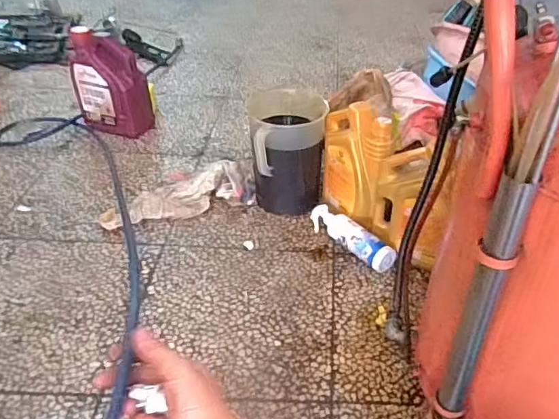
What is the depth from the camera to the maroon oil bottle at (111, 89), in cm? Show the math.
Edges: (91, 29), (118, 136)
True span across the line of sight ~ 31.8 cm
Span in pixels = sqrt((118 - 91)**2 + (136 - 29)**2) = 110 px
Focal length ~ 500 px
Distance = focal length * true span / span in pixels = 500 * 31.8 / 110 = 144.5 cm
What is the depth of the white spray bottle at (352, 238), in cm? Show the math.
Edges: (311, 211), (393, 265)
True span across the line of sight ~ 23.3 cm
Span in pixels = sqrt((393 - 311)**2 + (265 - 211)**2) = 98 px
Distance = focal length * true span / span in pixels = 500 * 23.3 / 98 = 118.9 cm
